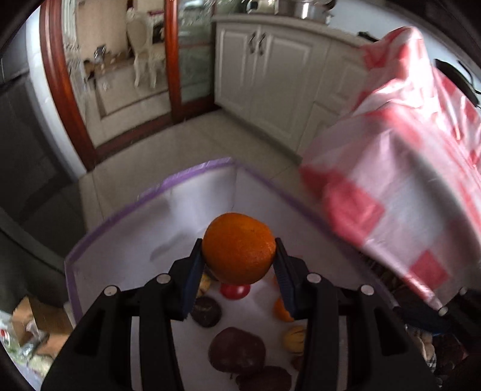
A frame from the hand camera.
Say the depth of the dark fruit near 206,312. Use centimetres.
The dark fruit near 206,312 sits about 20.3 cm away.
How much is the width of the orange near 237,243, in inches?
1.7 in or so.
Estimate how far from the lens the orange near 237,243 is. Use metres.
It's 0.099 m away.
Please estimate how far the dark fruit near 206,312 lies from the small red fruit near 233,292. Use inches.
About 1.8 in, straight-line.
